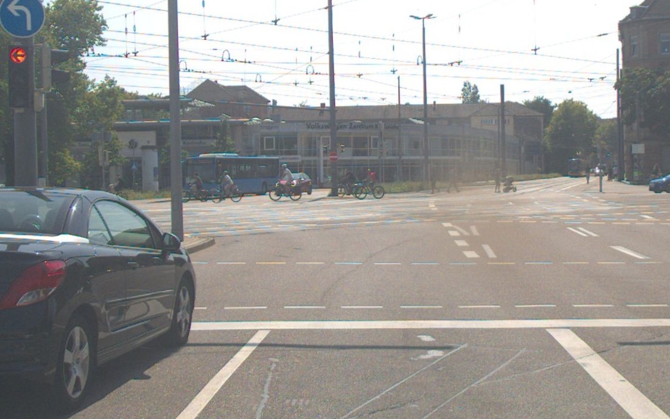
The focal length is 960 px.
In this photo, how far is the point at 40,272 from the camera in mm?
5950

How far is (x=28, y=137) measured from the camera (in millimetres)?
78226

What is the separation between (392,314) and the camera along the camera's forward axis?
35.1ft

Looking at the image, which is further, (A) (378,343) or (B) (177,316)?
(A) (378,343)

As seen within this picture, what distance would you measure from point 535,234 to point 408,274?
10.0 meters

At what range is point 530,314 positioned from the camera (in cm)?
1071

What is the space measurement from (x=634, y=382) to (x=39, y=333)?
168 inches

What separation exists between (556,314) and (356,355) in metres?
3.22

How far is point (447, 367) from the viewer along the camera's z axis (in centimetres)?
785

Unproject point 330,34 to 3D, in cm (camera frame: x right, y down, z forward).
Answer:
(-27, -1080, 6153)

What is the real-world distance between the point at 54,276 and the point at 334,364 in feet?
8.71

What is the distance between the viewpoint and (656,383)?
716cm

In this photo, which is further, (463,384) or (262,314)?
(262,314)

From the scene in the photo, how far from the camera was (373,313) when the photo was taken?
1083cm

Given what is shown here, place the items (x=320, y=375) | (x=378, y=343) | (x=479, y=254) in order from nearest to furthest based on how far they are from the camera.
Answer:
(x=320, y=375), (x=378, y=343), (x=479, y=254)

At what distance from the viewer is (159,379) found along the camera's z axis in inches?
287

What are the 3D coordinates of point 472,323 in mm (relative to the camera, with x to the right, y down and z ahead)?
(1439, 1132, 10017)

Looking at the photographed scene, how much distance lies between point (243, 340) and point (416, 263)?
849 centimetres

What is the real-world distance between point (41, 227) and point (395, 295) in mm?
6898

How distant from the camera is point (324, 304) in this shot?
11.6 m

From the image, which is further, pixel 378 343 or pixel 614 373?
pixel 378 343

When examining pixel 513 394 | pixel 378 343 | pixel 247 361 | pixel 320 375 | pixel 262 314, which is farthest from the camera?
pixel 262 314

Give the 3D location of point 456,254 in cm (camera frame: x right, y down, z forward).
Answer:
(244, 86, 1916)
